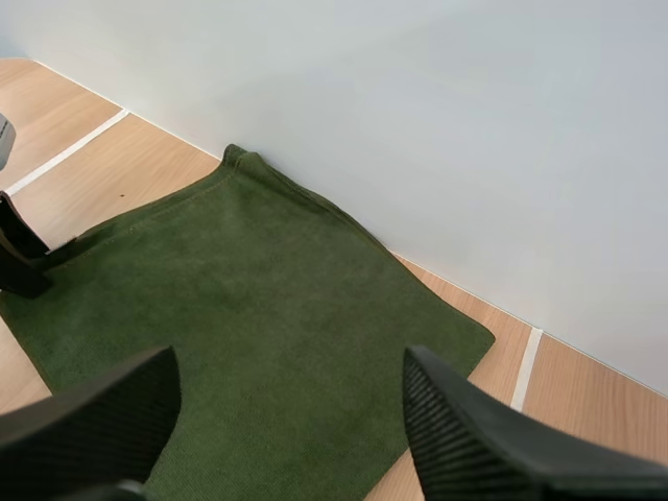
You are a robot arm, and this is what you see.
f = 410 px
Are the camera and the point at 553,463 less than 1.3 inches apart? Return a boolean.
False
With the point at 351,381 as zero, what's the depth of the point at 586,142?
-4.4 inches.
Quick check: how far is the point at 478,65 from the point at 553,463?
11.5 inches.
